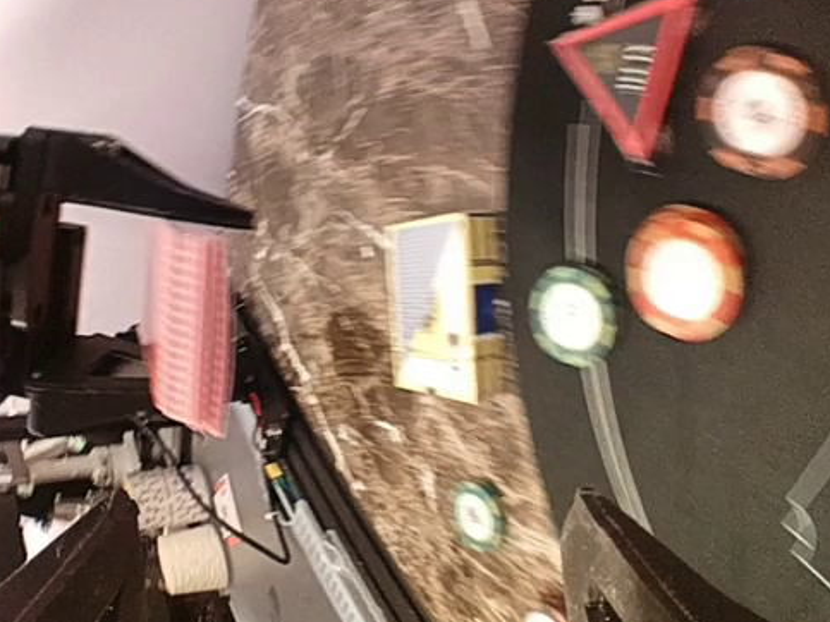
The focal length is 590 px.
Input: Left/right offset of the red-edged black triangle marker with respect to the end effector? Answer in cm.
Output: Right: 9.8 centimetres.
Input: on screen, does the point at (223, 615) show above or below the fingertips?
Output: Below.
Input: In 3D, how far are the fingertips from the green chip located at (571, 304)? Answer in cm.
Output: About 16.0 centimetres.
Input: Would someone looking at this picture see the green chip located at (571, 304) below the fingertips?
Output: No.
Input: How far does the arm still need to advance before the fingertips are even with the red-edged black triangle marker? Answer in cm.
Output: About 14.1 centimetres.
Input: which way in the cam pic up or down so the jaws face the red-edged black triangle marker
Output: Up.
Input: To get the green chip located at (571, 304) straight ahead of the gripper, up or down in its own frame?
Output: Down.
